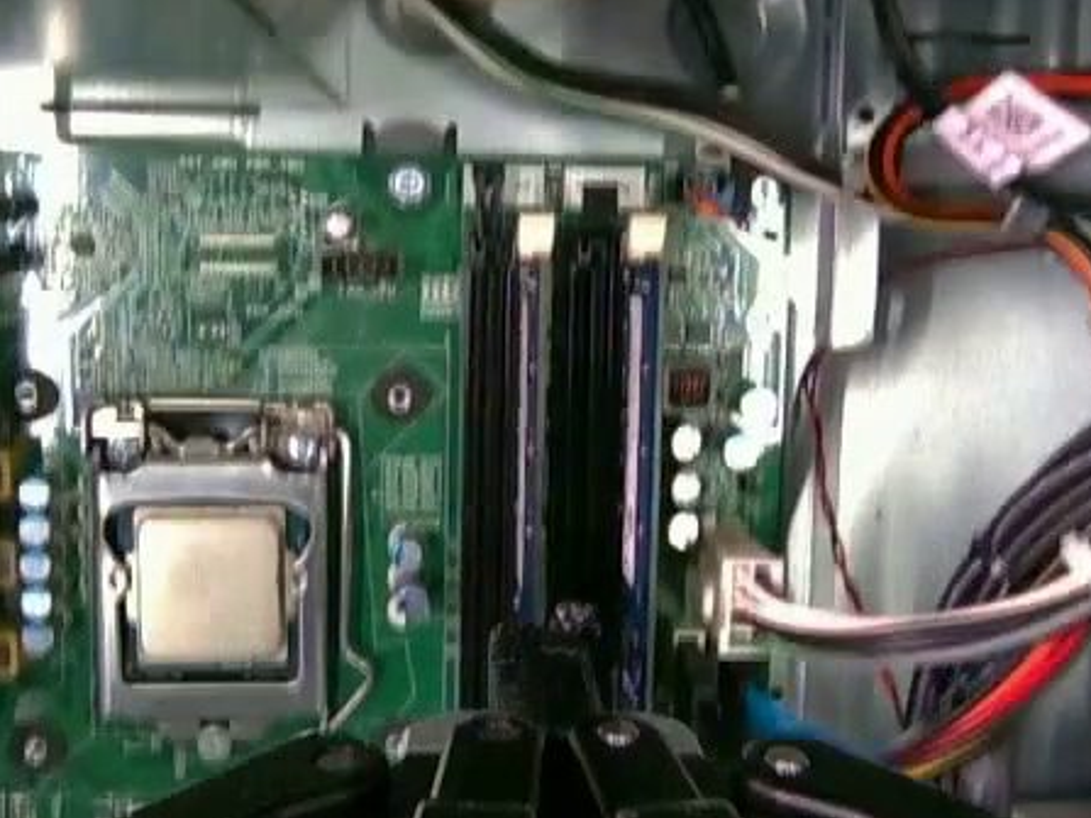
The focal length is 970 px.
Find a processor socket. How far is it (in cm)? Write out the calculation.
Location: (203, 577)
Edge pixels: (130, 587), (294, 587)
Apparent size = 294 − 130 = 164 px
Real size ≈ 3.3 cm
Distance from the camera = focal length × real size ÷ apparent size = 970 × 3.3 ÷ 164 = 19.5 cm
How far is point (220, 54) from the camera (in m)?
0.127
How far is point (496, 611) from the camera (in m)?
0.196
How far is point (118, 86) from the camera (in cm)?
17.1
